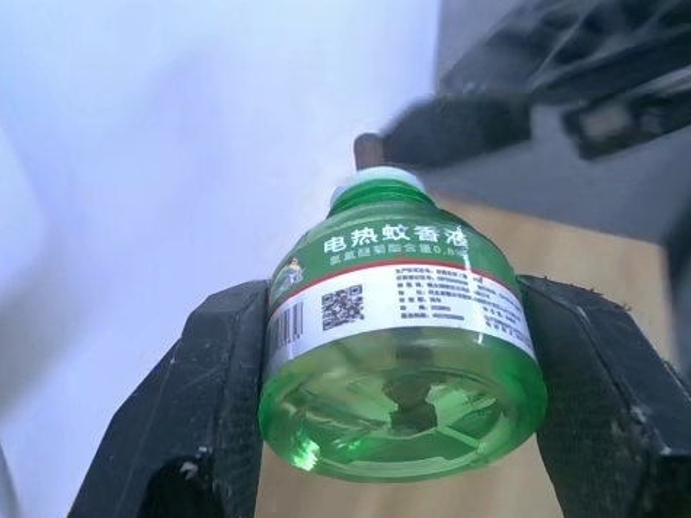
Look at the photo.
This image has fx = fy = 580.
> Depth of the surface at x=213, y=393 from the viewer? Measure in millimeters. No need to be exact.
Approximately 66 mm.
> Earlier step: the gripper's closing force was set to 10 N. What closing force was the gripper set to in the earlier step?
The gripper's closing force was set to 10 N.
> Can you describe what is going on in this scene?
A small translucent bottle with a printed Chinese label is held between two dark gripper fingers. A blurry black mechanical part is near its top, and the background shows a pale white area, a grey area and a wood-toned surface.
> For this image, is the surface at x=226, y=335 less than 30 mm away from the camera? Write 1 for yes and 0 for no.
0
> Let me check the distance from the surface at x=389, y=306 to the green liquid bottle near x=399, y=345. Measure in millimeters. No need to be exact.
Approximately 5 mm.
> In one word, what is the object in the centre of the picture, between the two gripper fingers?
Bottle
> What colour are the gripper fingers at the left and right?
The gripper fingers are black.
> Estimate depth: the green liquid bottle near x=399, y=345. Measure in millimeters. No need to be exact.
Approximately 69 mm.
